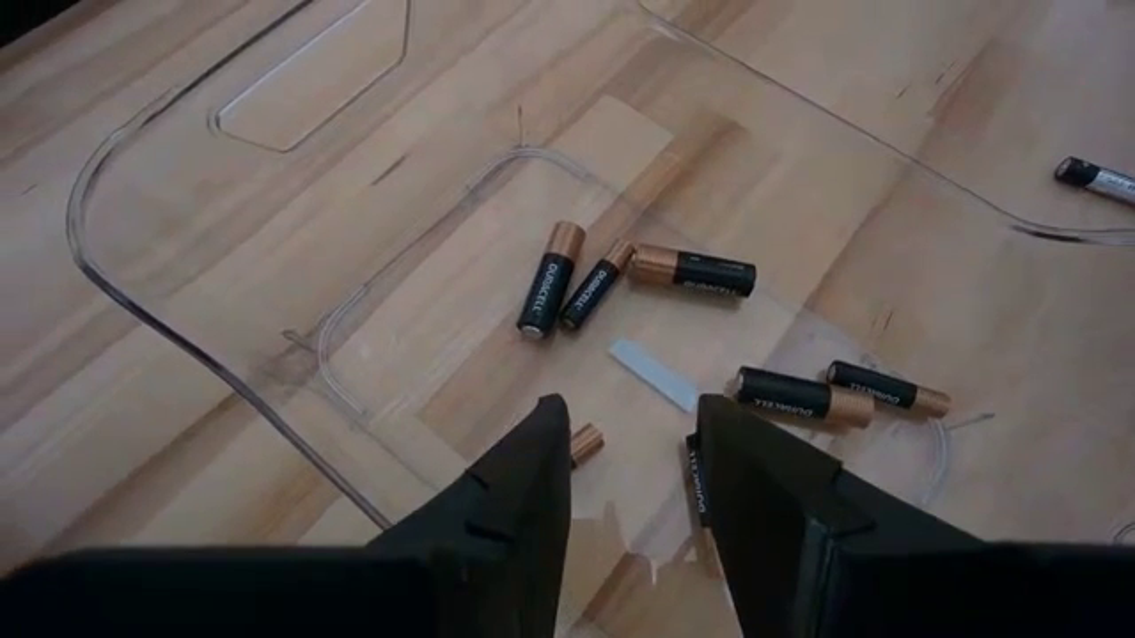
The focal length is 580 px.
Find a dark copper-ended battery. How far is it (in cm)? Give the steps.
Position in the image: (892, 390)
Edge pixels: (827, 370), (949, 409)
Size in pixels = sqrt((949 - 827)**2 + (409 - 370)**2) = 128 px
Physical size ~ 4.6 cm
Distance from the camera = focal length * physical size / size in pixels = 580 * 4.6 / 128 = 20.8 cm
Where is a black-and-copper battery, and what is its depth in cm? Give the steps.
Position in the image: (564, 241)
Edge pixels: (530, 337), (572, 224)
Size in pixels = sqrt((572 - 530)**2 + (337 - 224)**2) = 121 px
Physical size ~ 5.0 cm
Distance from the camera = focal length * physical size / size in pixels = 580 * 5.0 / 121 = 24.0 cm
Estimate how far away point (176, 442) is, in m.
0.216
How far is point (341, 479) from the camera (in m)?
0.213
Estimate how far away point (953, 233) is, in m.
0.258
